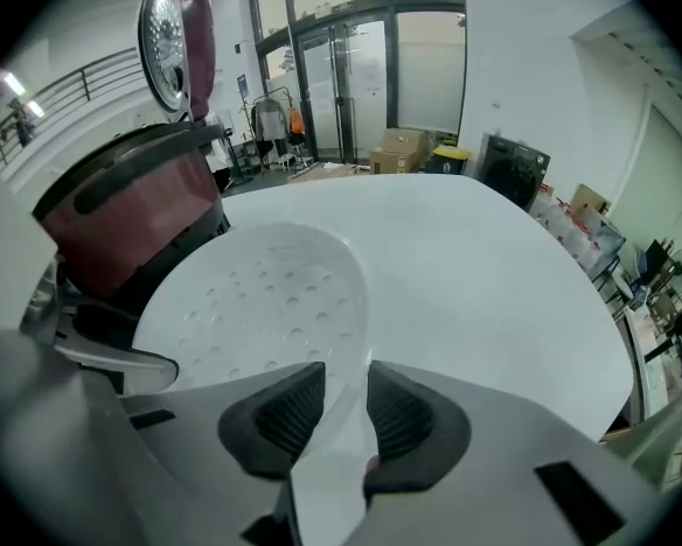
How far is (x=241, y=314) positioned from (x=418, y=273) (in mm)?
192

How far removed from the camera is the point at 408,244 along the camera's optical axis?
8.79 inches

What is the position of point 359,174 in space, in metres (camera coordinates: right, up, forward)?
(0.267, 1.505, 2.472)

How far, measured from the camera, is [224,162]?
326.5 centimetres

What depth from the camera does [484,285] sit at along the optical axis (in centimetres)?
16.6

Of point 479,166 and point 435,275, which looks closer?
point 435,275

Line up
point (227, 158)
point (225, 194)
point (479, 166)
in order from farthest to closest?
point (227, 158) > point (225, 194) > point (479, 166)

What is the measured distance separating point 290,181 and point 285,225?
115.70 inches

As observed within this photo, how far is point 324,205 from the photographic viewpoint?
1.043 ft

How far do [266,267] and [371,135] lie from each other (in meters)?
3.100

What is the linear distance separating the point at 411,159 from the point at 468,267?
2.131m

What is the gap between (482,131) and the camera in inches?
53.42

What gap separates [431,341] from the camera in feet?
0.454

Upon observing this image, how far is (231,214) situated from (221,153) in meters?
4.531

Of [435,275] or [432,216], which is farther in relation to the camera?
[432,216]

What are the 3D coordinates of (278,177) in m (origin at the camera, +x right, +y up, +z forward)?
(-1.123, 1.697, 2.850)

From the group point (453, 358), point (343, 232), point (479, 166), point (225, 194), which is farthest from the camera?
point (225, 194)

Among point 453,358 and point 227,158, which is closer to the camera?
point 453,358

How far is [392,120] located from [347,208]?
9.134 ft

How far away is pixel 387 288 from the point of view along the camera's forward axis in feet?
0.596

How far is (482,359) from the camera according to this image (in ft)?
0.384

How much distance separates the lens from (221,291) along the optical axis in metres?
0.168

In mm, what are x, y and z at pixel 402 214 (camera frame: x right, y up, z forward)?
(101, 98, 274)
